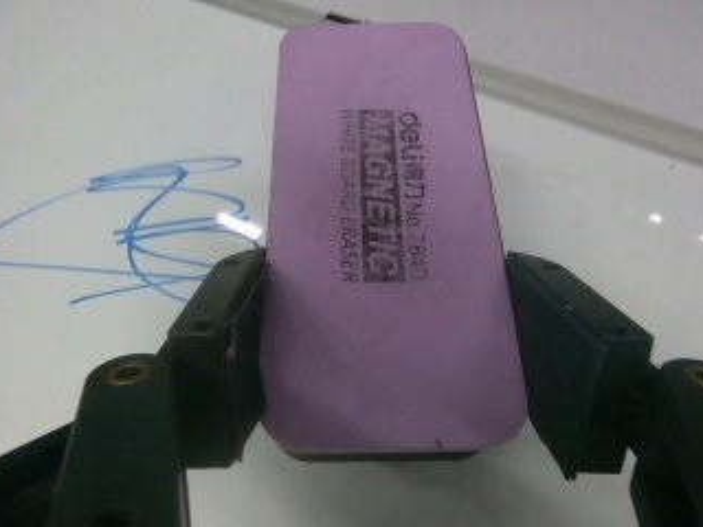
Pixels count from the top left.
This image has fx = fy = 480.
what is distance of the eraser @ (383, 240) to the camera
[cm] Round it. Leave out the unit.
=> 10
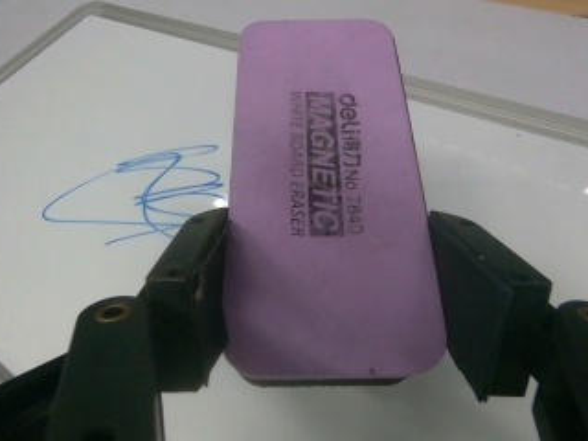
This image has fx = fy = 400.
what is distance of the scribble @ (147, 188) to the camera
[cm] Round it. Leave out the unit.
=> 23
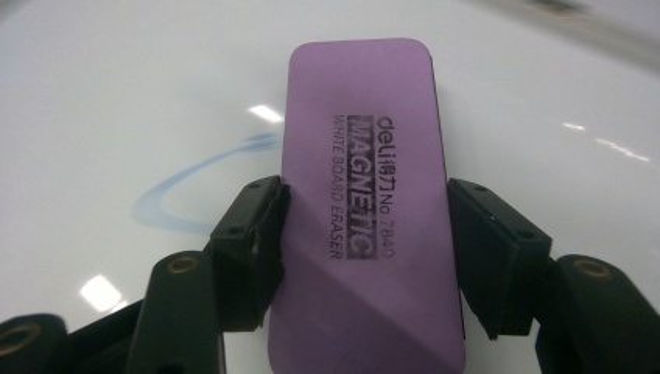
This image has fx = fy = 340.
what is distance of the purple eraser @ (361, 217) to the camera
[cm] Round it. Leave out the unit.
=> 9
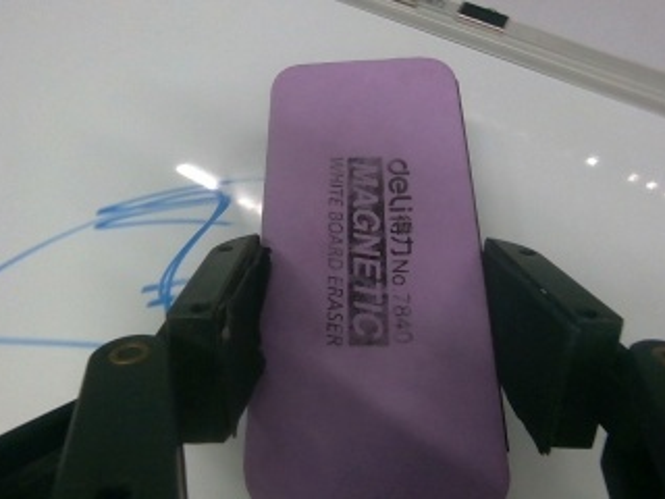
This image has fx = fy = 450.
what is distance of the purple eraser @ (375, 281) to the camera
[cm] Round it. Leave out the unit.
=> 9
